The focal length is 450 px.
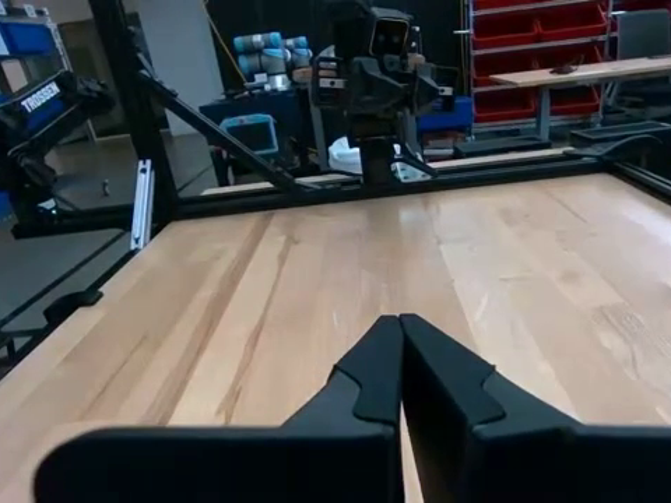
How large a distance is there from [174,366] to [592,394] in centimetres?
32.3

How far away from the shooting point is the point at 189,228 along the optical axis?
2.372 feet

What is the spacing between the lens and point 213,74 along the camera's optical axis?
189.57 inches

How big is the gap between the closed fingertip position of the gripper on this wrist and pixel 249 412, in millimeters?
249

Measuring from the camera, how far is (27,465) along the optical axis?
0.310m

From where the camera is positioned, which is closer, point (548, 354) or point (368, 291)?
point (548, 354)

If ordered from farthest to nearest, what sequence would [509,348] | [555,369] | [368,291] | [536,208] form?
[536,208], [368,291], [509,348], [555,369]

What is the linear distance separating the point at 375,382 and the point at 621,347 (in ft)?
1.101

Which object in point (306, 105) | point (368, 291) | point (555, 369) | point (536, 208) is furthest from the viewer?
point (306, 105)

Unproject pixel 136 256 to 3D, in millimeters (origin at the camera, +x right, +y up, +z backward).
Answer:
(-276, -7, -640)

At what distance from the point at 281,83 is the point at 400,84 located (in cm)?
222.4

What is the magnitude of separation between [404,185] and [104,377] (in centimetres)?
50.1

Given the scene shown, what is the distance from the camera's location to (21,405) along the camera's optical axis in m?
0.372

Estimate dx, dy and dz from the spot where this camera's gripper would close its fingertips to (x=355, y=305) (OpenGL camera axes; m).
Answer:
(0.004, -0.033, -0.330)

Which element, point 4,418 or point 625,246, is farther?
point 625,246

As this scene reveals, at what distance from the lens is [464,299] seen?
420mm

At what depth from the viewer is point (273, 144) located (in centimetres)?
261.6

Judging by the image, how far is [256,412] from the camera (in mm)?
324

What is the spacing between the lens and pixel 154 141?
714 mm

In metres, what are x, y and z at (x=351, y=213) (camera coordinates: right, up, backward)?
(0.025, 0.058, -0.680)

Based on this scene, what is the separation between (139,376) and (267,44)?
256.0 centimetres

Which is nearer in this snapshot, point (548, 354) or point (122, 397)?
point (548, 354)

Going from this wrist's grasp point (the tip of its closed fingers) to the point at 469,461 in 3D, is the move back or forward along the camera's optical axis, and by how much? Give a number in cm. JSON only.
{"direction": "back", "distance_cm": 5.1}

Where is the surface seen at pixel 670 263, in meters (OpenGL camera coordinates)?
(0.327, -0.011, -0.423)

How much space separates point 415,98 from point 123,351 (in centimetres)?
41.2

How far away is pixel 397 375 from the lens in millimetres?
73

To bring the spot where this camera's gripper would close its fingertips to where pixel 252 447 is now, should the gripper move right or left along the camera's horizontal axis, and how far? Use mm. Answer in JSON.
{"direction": "left", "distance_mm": 22}
